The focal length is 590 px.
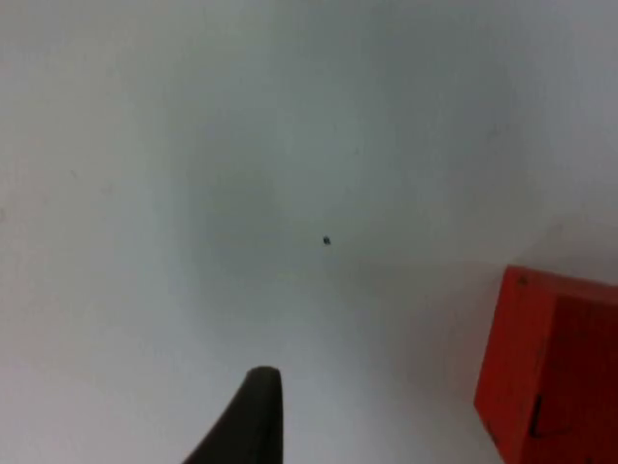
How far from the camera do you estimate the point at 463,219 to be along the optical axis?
194mm

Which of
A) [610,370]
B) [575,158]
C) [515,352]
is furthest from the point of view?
[575,158]

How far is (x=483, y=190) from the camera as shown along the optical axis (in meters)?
0.193

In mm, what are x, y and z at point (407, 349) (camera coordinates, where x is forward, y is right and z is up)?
(198, 33, -39)

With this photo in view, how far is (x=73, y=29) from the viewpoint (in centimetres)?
20.5

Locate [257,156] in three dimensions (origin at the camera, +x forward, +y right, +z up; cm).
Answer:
(20.0, -1.7, 2.6)

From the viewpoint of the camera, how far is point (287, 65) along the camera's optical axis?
7.79 inches

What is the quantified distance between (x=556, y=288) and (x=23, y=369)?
0.586 feet

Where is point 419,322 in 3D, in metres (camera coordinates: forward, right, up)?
(0.197, 0.037, -0.030)

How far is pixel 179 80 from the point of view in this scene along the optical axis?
0.661 ft

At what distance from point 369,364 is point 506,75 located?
104 mm

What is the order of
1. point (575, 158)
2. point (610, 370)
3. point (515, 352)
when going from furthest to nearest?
point (575, 158) → point (515, 352) → point (610, 370)

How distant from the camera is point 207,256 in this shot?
20.3 cm

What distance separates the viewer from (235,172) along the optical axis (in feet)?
0.659

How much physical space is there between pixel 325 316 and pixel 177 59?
100mm

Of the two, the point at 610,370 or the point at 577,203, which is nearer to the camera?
the point at 610,370

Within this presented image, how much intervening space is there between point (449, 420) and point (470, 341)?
0.091ft

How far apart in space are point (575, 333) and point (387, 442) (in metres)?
0.083

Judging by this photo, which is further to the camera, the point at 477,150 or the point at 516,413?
the point at 477,150

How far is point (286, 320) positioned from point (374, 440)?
5.0 centimetres

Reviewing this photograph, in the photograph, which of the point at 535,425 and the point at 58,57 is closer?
the point at 535,425

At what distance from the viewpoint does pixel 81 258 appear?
0.681 ft

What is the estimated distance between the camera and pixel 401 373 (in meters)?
0.198
